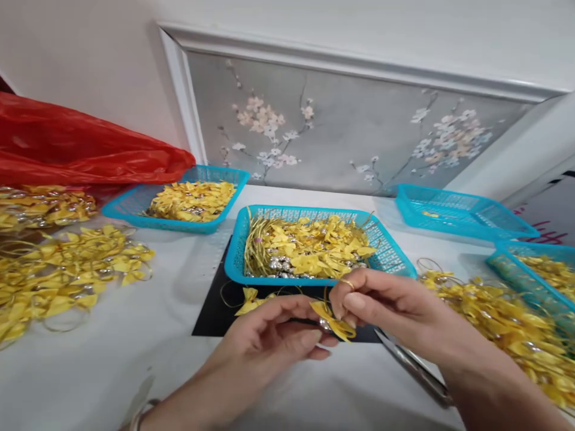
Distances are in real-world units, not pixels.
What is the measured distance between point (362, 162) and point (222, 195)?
38.9 cm

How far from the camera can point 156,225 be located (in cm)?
35.1

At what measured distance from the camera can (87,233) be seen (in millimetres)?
320

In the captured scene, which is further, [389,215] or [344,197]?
[344,197]

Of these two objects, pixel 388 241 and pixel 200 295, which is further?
pixel 388 241

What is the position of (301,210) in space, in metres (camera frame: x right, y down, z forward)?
(0.029, -0.013, 0.398)

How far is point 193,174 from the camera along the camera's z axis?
52.3 cm

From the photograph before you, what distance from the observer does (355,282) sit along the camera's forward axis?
16.3 cm

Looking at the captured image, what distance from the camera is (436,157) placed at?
0.512 meters

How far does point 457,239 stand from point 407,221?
119 millimetres

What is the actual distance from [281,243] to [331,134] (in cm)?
36.6

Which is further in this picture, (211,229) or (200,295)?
(211,229)

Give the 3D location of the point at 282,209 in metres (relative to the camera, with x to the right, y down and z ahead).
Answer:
(-0.010, -0.016, 0.391)

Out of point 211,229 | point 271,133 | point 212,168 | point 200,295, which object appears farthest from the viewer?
point 212,168

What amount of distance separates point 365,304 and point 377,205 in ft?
1.593

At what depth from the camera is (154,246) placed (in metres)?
0.330

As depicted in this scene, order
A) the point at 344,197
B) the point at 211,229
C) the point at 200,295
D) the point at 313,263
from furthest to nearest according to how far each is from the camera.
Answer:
the point at 344,197 → the point at 211,229 → the point at 313,263 → the point at 200,295

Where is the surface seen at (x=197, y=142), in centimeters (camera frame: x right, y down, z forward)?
(-22.4, -24.3, 47.3)

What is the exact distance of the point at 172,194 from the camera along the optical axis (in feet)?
1.459

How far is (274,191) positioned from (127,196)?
13.11 inches

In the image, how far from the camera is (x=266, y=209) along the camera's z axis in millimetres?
387

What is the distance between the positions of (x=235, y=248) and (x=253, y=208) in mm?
127

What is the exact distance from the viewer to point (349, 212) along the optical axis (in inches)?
16.16
